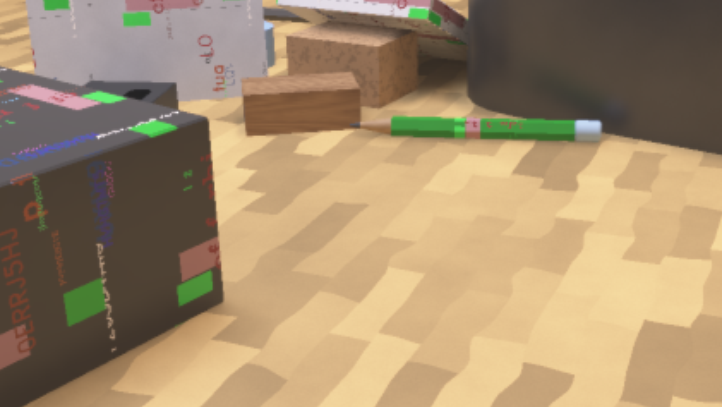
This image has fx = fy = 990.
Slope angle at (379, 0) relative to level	64°
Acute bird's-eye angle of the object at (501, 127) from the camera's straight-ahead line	80°
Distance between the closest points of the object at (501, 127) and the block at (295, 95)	0.008 metres
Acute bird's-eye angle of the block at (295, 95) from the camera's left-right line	8°
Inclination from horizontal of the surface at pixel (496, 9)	90°
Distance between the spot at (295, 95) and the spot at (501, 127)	0.110 metres
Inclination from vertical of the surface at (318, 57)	0°
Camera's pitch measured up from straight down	68°
